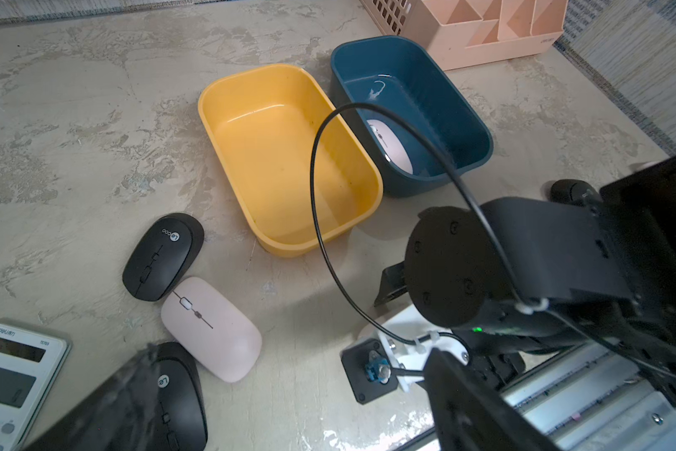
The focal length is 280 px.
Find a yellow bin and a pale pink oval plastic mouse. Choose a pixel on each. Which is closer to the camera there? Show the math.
Yellow bin: at (265, 108), depth: about 43.0 cm
Pale pink oval plastic mouse: at (208, 326), depth: about 28.1 cm
Comparison: 28.1 < 43.0
Answer: pale pink oval plastic mouse
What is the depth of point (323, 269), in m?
0.34
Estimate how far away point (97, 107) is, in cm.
40.8
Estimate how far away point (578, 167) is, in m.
0.45
